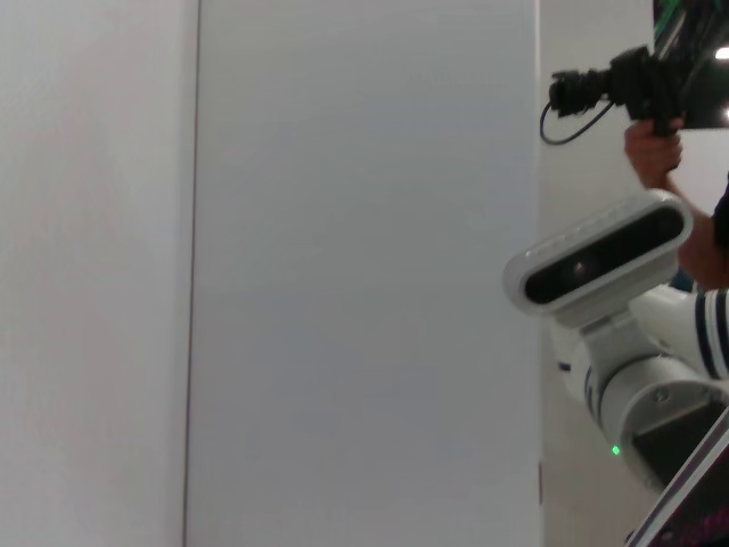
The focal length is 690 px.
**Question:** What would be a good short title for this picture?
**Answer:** Robot Arm Beside Pale Panels

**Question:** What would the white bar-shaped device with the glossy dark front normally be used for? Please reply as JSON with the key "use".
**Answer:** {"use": "capturing images or sensing depth, as a camera"}

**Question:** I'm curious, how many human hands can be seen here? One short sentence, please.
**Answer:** There is one human hand in view.

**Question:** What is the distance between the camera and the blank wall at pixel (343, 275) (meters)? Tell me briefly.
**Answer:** Close to 0.779 meters.

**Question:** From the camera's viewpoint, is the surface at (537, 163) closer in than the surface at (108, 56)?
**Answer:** No

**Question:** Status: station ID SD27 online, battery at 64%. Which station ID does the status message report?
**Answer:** SD27

